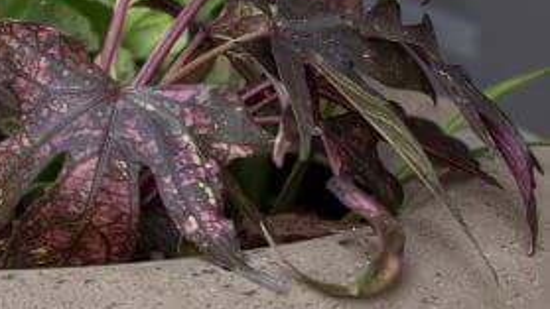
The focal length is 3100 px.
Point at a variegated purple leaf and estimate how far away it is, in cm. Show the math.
Location: (101, 154)
Edges: (10, 134), (223, 185)
Size in pixels = sqrt((223 - 10)^2 + (185 - 134)^2) = 219 px
Real size: about 6.6 cm
Distance from the camera = focal length * real size / size in pixels = 3100 * 6.6 / 219 = 93.4 cm
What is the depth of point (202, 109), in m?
0.932
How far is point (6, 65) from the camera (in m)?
0.956
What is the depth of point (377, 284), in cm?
89.8
